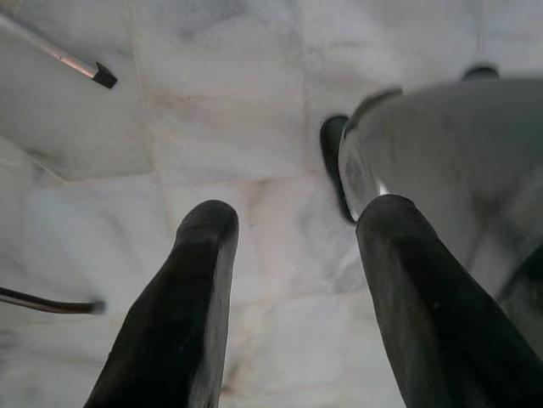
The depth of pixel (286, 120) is 21.5 inches.
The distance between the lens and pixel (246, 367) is 27.3 inches.
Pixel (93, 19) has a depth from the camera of 19.7 inches.
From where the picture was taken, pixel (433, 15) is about 19.6 inches away.
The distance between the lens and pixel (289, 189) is 22.8 inches.
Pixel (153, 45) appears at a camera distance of 20.3 inches.
